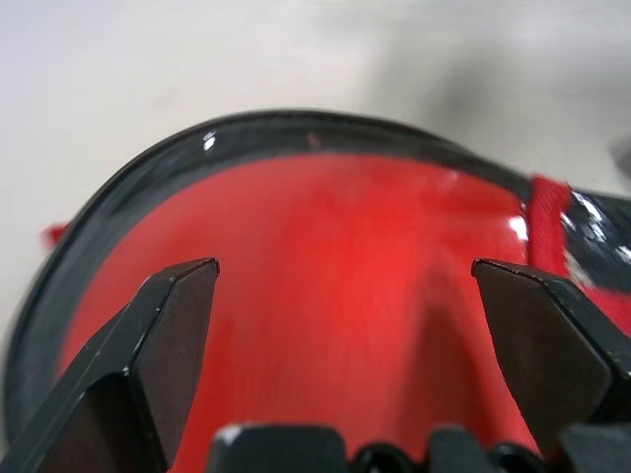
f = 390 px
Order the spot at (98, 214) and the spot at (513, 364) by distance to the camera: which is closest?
The spot at (513, 364)
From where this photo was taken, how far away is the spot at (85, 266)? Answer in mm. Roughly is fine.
131 millimeters
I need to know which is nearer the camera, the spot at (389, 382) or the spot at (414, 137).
The spot at (389, 382)
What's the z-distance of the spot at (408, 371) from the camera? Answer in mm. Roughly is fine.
100 millimeters
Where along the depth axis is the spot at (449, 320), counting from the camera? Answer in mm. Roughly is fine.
108 millimeters
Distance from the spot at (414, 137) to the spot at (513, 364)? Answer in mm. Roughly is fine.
98 millimeters
